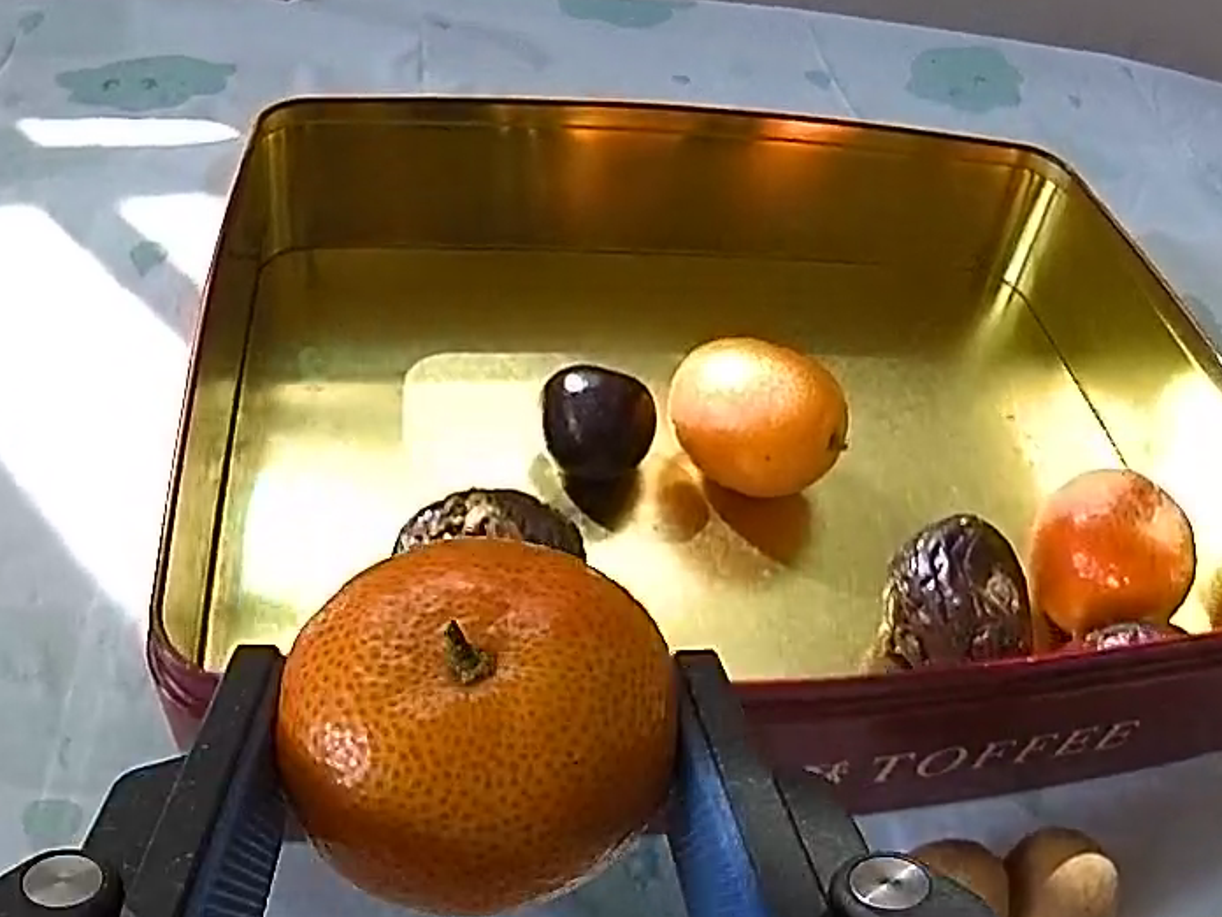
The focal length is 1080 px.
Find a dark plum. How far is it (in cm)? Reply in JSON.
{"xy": [599, 418], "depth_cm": 23.6}
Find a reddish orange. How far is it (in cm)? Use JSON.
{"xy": [1112, 550], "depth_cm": 20.1}
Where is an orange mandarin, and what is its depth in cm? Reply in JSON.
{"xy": [476, 726], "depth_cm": 9.4}
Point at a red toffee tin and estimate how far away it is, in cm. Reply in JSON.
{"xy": [994, 752], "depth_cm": 17.4}
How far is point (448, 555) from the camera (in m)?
0.109
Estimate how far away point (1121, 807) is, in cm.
18.6
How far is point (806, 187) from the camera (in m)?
0.299
